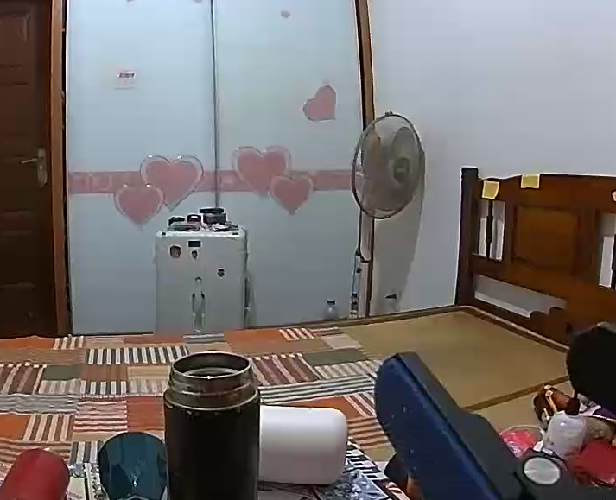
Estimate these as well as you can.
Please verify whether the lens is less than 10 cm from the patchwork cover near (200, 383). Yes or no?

no

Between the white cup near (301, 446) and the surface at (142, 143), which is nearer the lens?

the white cup near (301, 446)

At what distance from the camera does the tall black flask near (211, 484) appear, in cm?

31.4 cm

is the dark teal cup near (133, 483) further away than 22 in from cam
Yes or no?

no

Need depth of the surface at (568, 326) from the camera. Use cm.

153.3 cm

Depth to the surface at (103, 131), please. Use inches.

87.5 in

